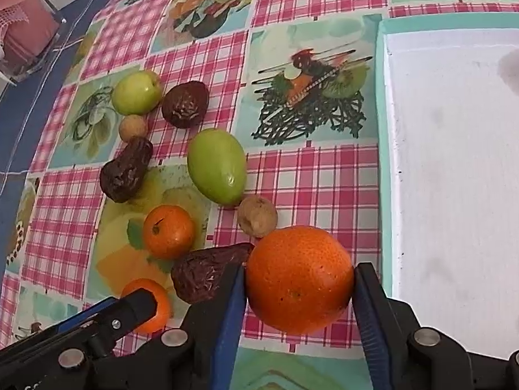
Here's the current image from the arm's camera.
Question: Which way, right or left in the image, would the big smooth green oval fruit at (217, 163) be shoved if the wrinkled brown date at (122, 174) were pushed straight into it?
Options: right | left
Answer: right

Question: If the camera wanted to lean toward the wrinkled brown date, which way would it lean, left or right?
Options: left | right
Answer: left

